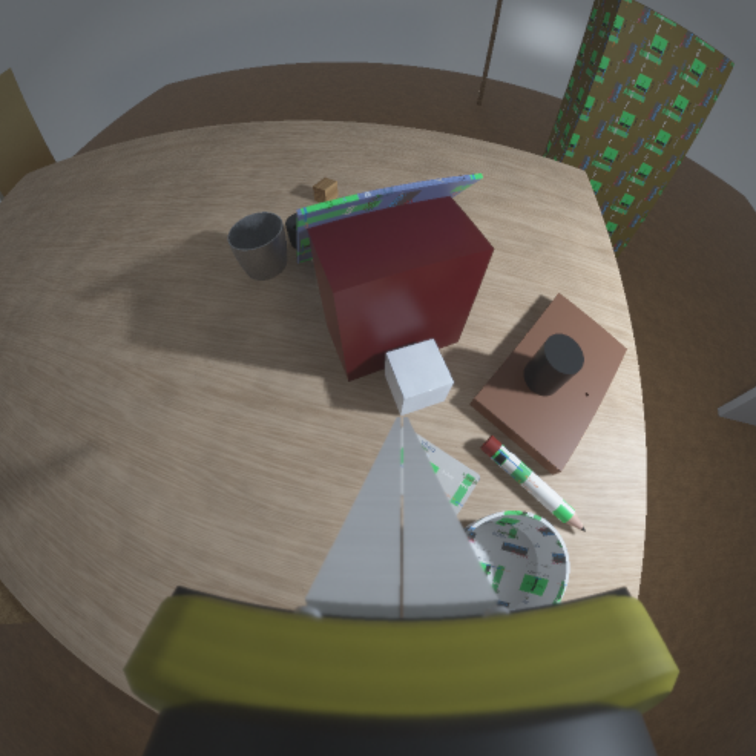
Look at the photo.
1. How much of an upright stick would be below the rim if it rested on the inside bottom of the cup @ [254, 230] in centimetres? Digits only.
5.4
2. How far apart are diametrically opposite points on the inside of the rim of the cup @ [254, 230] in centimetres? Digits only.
6.3
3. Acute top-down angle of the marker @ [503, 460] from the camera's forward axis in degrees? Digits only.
45
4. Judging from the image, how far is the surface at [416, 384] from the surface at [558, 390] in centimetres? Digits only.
15.1
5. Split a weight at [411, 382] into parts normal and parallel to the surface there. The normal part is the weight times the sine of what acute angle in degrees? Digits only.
90
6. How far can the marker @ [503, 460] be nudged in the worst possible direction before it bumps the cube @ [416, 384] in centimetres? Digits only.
5.5
